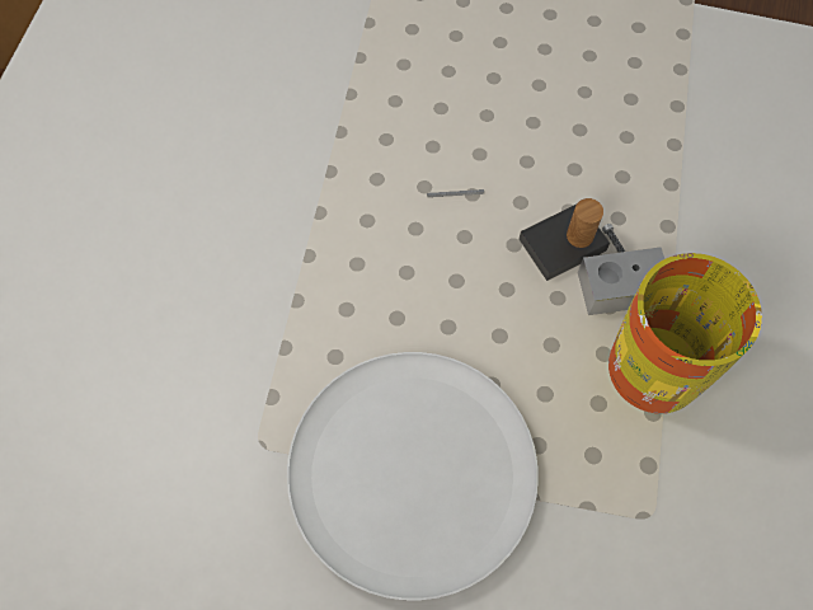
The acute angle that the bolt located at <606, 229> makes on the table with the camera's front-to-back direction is 24°.
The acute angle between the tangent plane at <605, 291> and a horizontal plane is 1°.
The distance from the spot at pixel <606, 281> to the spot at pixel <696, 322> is 3.1 inches.
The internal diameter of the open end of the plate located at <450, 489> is 7.3 inches.
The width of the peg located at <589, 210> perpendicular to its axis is 0.9 inches.
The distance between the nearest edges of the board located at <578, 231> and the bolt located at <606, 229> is 0.2 inches.
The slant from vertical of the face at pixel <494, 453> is 90°.
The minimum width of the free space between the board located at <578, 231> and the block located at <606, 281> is 0.2 inches.
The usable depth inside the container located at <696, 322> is 4.6 inches.
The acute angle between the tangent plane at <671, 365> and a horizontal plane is 90°.
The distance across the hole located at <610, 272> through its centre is 0.8 inches.
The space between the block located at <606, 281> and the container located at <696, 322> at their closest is 0.6 inches.
